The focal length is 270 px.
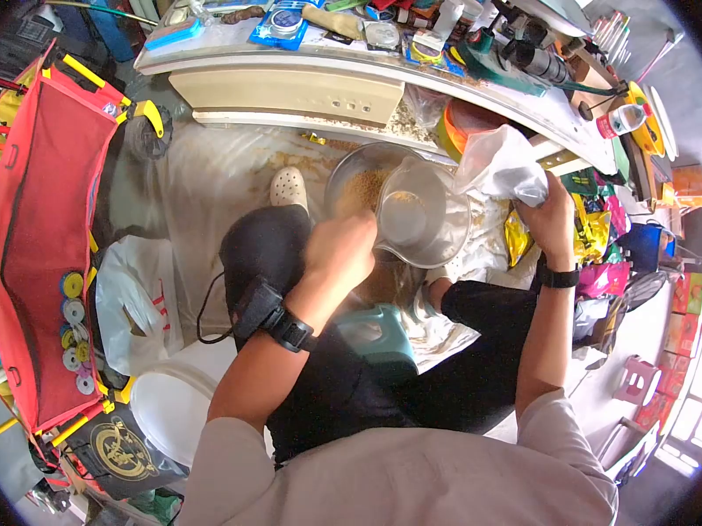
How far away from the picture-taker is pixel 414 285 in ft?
2.747

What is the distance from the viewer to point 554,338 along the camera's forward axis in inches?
11.26

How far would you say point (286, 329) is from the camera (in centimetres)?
28.5

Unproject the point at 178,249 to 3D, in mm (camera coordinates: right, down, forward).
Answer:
(-564, -41, 750)

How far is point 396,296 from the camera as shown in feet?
2.730

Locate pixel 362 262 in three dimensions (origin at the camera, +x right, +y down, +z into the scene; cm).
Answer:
(1.4, -0.1, 33.3)

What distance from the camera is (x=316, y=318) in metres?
0.300

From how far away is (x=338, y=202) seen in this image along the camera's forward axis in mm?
769

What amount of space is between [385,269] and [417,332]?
9.51 inches

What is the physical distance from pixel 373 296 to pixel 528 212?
22.22 inches

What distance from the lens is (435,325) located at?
84.1cm

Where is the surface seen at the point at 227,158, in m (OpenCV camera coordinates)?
(-0.398, -0.340, 0.757)

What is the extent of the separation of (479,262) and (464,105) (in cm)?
51.4

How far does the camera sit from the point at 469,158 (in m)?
0.315

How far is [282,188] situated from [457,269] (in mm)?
591

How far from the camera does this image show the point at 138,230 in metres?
0.723
